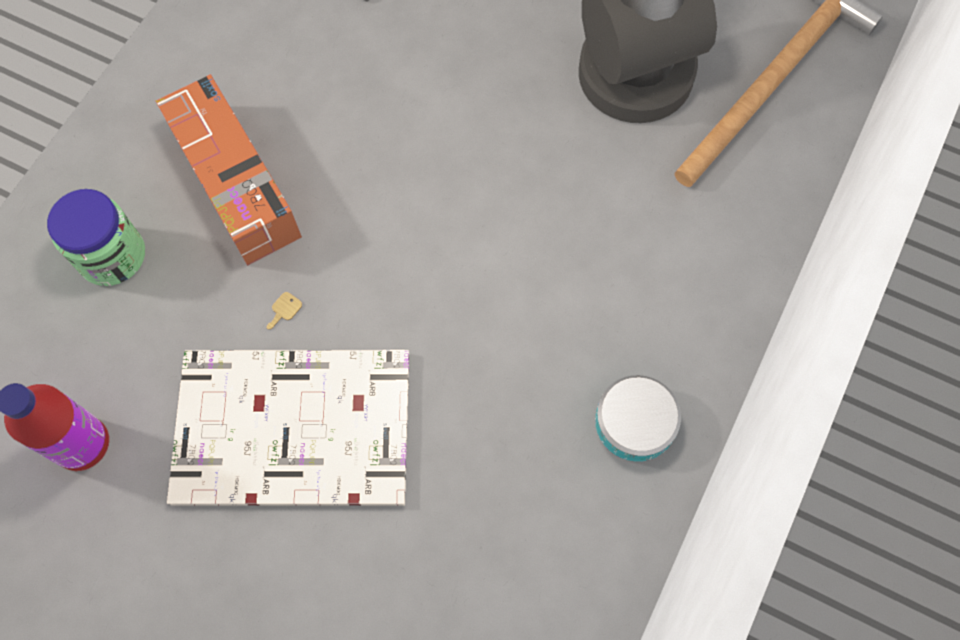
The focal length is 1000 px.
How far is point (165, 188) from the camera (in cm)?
116.1
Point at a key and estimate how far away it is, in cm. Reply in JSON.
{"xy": [285, 308], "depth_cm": 110.2}
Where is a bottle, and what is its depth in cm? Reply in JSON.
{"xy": [53, 425], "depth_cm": 93.6}
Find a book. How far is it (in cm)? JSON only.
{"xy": [291, 428], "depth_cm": 104.3}
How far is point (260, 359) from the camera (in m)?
1.071
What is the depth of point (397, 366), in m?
1.067
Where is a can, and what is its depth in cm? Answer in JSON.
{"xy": [637, 418], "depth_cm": 102.0}
